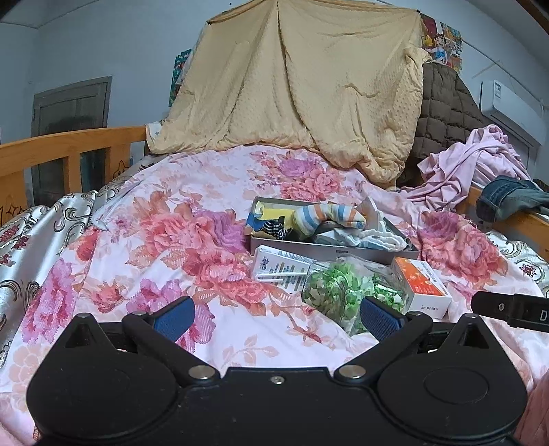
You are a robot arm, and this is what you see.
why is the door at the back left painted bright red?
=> it's not red, it's dark grey
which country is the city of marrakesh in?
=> morocco
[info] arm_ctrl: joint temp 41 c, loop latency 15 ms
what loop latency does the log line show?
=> 15 ms
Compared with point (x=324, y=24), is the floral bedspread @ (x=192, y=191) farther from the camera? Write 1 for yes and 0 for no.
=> 0
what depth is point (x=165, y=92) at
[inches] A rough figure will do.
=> approximately 49 in
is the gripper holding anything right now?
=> no, nothing
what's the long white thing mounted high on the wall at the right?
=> it looks like a wall-mounted air conditioner.
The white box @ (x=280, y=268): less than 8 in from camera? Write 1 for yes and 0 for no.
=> 0
